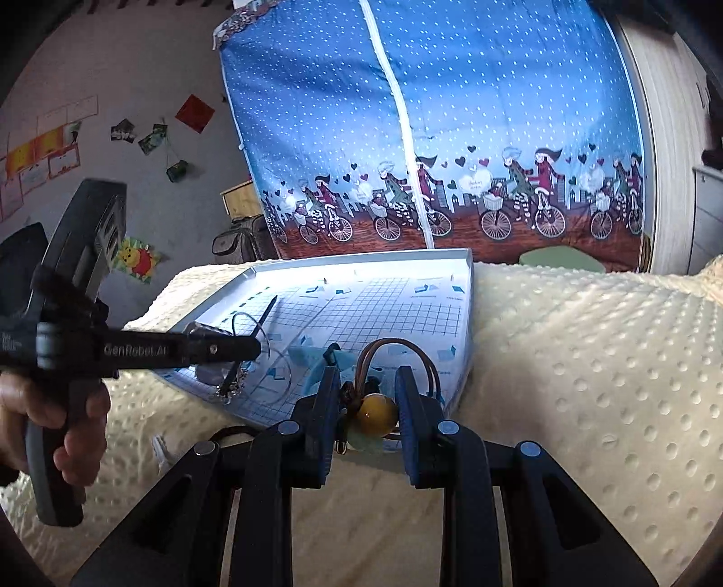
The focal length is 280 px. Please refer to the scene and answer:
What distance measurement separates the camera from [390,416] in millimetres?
105

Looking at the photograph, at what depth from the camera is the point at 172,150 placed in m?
1.654

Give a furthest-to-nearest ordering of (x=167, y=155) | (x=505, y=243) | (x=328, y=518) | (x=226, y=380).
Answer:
(x=167, y=155), (x=505, y=243), (x=226, y=380), (x=328, y=518)

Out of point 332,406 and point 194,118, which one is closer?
point 332,406

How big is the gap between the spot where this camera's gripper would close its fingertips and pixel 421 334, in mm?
121

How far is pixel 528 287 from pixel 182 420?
361mm

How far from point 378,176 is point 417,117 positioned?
0.766 feet

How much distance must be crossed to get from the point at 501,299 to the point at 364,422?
0.201 m

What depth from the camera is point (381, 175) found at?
81.9 cm

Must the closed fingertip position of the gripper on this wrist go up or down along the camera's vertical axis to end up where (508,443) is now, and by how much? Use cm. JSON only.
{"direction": "down", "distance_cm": 4.3}

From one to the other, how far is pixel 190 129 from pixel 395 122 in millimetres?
2187

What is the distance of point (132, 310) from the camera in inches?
60.55

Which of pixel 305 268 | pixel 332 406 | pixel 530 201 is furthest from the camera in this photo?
pixel 530 201

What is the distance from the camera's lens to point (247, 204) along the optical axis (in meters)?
1.454

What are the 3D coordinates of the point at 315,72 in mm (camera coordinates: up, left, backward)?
(823, 169, -716)

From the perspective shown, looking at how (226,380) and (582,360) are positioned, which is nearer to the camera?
(582,360)

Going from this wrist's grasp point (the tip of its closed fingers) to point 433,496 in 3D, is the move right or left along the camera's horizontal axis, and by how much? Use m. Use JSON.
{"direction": "right", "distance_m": 0.035}

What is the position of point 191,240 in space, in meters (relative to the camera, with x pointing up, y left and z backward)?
(0.537, 1.433, -1.955)

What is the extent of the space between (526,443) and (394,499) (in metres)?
0.089

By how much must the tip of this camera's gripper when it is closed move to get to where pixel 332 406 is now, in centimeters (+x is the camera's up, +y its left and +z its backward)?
(-0.1, 1.2, 3.2)

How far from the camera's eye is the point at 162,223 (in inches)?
67.31

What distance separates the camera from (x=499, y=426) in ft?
0.462

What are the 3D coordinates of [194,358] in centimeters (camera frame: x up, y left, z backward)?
(-2.7, 8.6, -12.1)

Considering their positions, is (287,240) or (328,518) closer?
(328,518)

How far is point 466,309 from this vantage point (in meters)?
0.254

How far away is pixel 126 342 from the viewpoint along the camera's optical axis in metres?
0.081

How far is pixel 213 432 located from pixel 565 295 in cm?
33.8
